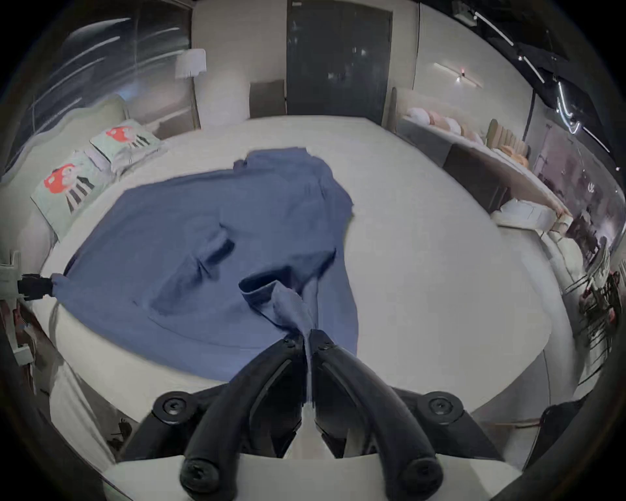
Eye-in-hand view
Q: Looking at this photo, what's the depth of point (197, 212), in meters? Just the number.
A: 0.255
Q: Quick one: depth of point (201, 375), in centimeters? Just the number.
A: 11.1
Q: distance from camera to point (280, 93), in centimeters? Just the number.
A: 144.6
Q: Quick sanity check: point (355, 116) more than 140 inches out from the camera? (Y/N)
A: N
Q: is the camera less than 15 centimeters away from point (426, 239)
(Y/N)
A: N
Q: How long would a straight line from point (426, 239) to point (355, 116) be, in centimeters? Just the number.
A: 290.1
